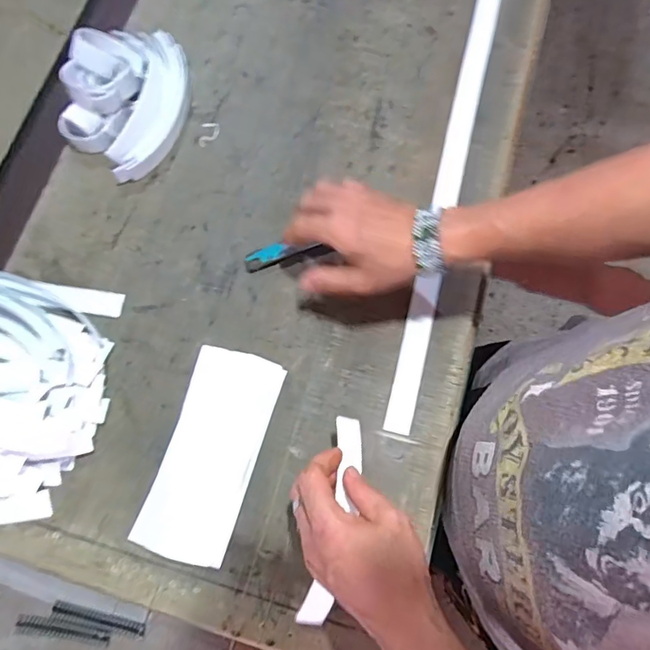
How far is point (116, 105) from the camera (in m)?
0.528
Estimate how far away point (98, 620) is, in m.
0.453
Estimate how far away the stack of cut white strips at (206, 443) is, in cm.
47.4
